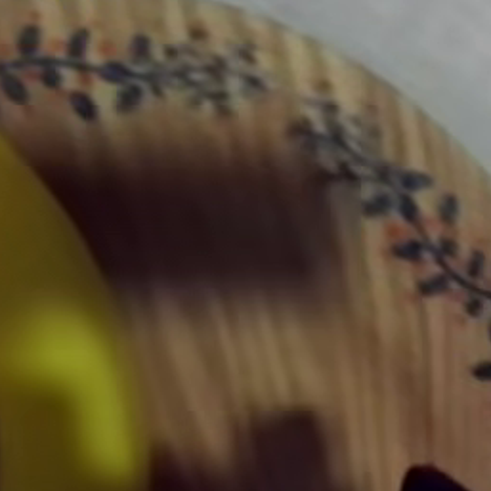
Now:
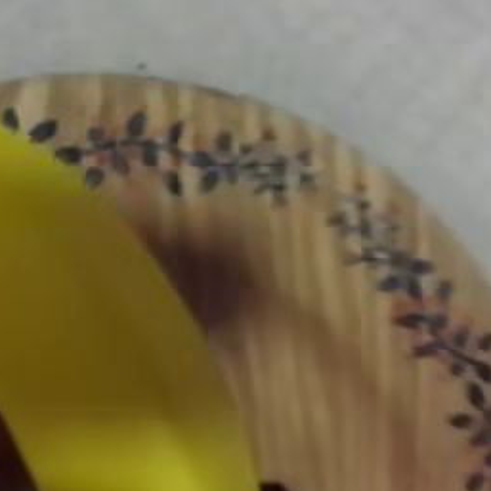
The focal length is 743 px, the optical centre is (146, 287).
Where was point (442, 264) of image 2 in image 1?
[440, 175]
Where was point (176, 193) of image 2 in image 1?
[90, 117]
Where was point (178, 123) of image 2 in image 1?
[81, 31]
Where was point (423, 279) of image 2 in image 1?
[418, 196]
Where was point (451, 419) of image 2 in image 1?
[474, 369]
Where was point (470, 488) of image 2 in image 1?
out of view
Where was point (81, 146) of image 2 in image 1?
out of view
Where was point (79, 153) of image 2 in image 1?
out of view
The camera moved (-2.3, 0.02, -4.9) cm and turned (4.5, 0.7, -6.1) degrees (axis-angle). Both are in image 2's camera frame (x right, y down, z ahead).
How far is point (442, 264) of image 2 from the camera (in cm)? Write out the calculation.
Same point in image 1: (440, 175)
Lens distortion: too large to triangulate
Estimated depth ≈ 22.8 cm
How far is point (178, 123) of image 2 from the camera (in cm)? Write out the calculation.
Same point in image 1: (81, 31)
Lens distortion: too large to triangulate
Estimated depth ≈ 22.3 cm
